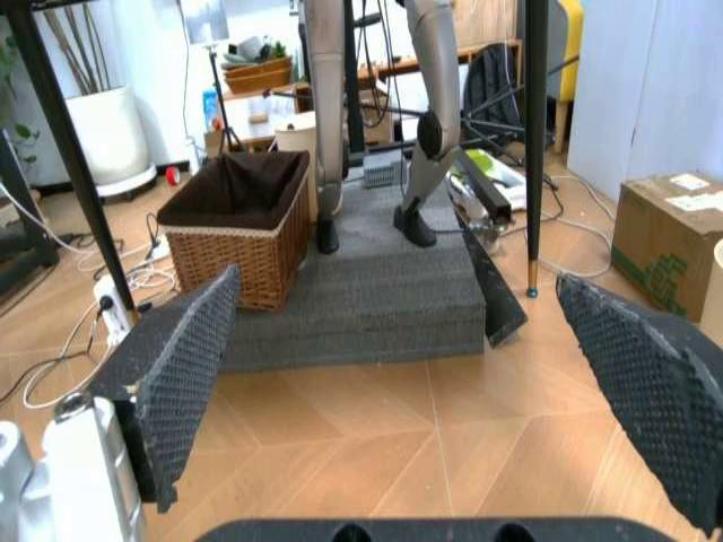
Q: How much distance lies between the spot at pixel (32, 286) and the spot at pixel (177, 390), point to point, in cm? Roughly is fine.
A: It comes to 203 centimetres.
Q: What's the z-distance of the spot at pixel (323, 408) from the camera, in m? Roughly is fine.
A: 0.88 metres, roughly.
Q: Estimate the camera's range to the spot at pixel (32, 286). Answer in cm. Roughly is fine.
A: Around 157 centimetres.
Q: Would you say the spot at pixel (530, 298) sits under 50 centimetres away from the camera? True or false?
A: false
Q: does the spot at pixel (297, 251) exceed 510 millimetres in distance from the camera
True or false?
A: true
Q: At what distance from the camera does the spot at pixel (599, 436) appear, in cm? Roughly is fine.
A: 73 centimetres.
